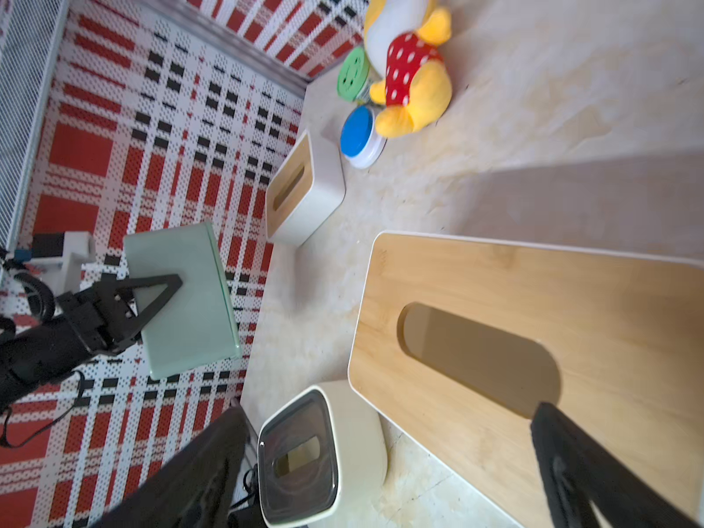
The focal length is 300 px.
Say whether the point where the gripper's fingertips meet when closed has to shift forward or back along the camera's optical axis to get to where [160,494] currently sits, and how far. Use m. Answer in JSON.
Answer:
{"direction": "back", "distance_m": 0.025}

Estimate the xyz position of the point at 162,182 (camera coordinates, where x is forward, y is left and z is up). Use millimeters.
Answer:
(638, 378, 154)

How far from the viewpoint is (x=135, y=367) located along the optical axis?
0.654m

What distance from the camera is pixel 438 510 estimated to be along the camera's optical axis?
27.6 centimetres

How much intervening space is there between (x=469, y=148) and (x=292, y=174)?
12.62 inches

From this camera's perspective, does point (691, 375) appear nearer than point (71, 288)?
Yes

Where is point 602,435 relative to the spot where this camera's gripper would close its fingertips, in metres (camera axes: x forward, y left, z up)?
(0.020, -0.095, -0.019)

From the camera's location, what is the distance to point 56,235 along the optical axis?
376 mm

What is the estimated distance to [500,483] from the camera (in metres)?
0.147

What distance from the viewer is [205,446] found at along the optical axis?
0.275ft

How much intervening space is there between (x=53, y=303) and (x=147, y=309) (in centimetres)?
8.1

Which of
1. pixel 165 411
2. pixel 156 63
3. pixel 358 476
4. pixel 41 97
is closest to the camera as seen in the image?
pixel 358 476

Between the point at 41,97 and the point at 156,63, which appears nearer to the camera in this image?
the point at 41,97

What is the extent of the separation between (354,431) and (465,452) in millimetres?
176

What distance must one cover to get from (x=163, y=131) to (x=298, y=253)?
13.88 inches

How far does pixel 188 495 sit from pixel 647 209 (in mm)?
278

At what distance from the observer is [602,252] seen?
0.125m

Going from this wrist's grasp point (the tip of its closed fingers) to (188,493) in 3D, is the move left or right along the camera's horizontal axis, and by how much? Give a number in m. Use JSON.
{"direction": "left", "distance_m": 0.051}

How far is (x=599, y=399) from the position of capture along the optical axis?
118mm

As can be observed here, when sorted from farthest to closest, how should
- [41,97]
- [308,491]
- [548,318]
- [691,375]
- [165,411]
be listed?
[165,411], [41,97], [308,491], [548,318], [691,375]

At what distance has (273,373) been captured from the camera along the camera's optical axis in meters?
0.602

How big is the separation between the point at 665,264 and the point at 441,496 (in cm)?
26.9

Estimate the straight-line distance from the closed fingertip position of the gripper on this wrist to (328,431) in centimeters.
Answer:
24.9

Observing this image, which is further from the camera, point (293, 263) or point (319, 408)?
point (293, 263)

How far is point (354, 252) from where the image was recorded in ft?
1.469

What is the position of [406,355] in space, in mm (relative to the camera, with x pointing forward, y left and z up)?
(211, -41, -61)

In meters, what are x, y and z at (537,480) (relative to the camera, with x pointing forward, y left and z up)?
(0.134, -0.089, -0.096)
